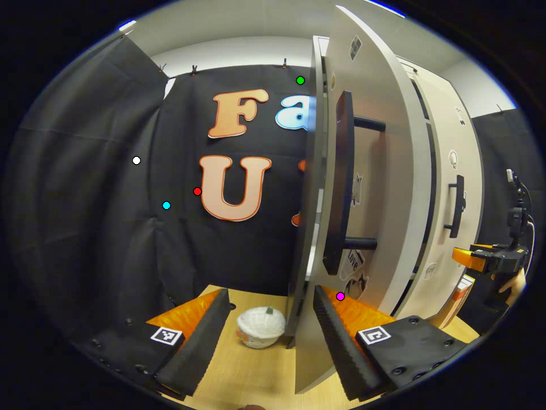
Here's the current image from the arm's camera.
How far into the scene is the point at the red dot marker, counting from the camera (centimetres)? It's 77.1 centimeters away.
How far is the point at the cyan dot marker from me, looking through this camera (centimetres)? Estimated at 74.3 centimeters.
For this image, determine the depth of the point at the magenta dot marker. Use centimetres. Approximately 12.0 centimeters.
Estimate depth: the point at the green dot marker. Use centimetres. 71.3 centimeters.
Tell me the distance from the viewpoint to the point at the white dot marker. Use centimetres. 63.8 centimeters from the camera.
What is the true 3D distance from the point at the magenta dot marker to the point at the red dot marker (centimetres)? ~77.6 centimeters
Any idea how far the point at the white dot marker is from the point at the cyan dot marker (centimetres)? Approximately 29.3 centimeters.
